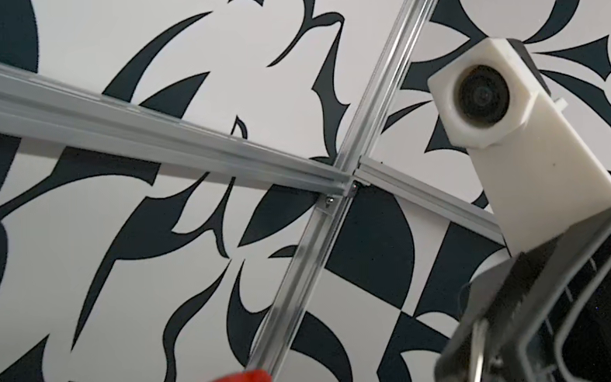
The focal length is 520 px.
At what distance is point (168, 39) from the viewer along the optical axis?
1.453 ft

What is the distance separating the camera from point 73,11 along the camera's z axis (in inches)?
14.78

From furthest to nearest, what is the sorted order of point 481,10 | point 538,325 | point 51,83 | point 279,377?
point 279,377, point 481,10, point 51,83, point 538,325

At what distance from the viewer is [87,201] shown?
0.463 meters

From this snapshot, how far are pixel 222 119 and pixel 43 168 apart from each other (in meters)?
0.158

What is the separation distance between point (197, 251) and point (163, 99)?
18.5 cm

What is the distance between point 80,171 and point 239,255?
10.14 inches

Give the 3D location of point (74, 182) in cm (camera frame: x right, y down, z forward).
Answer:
(-15.6, -1.1, 44.7)

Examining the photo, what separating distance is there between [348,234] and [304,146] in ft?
0.547

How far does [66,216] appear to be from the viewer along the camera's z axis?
1.493 feet

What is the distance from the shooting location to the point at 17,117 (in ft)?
1.144

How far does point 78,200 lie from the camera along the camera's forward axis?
45.5 centimetres

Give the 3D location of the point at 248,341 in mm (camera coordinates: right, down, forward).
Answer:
(-63, 182, 782)

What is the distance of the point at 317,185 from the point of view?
2.281 ft

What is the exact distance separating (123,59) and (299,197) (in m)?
0.352

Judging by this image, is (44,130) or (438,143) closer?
(44,130)

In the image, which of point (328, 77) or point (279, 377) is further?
point (279, 377)

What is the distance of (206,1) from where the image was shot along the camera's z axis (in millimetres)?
452

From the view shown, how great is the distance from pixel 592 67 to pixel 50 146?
0.623 m

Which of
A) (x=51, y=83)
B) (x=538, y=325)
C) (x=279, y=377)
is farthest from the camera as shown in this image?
(x=279, y=377)

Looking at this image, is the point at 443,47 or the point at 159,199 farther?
the point at 443,47

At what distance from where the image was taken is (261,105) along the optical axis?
57.5 cm

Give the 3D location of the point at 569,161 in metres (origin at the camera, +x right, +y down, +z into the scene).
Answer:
(0.087, -0.008, 0.159)
